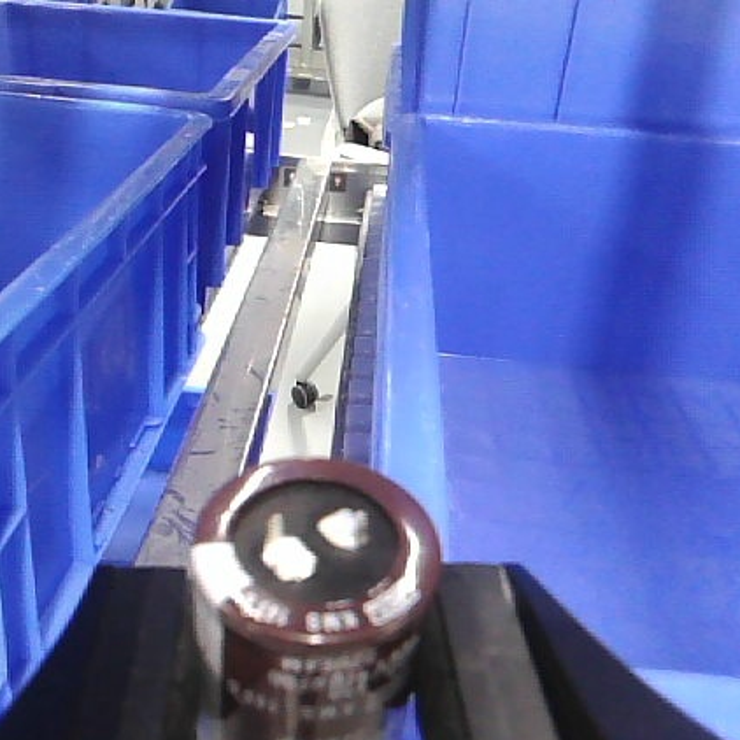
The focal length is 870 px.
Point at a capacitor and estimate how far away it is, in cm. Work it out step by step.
Location: (316, 614)
Edge pixels: (193, 607), (410, 670)
Size in the image = √((410 - 193)² + (670 - 607)²) = 226 px
Real size ≈ 2.5 cm
Distance = focal length · real size / size in the image = 870 · 2.5 / 226 = 9.6 cm
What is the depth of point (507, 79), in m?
0.534
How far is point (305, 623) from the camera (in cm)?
9.0
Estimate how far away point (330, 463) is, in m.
0.111
